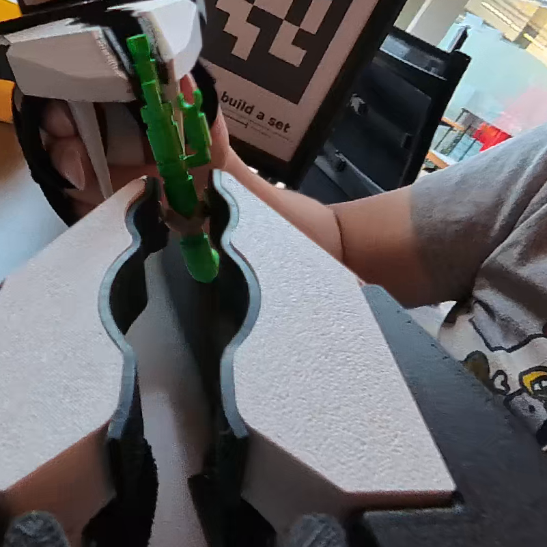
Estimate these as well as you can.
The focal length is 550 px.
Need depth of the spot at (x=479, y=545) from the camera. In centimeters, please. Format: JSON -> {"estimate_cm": 6.6}
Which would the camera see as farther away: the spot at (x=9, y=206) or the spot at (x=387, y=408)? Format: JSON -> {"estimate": "spot at (x=9, y=206)"}
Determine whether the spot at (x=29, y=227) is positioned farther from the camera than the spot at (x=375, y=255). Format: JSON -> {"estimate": false}
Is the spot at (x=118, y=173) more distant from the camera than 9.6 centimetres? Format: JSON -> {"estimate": true}
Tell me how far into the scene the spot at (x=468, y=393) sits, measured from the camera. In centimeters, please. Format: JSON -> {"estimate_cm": 8.2}
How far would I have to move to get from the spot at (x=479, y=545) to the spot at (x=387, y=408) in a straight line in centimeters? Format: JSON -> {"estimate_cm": 1.8}
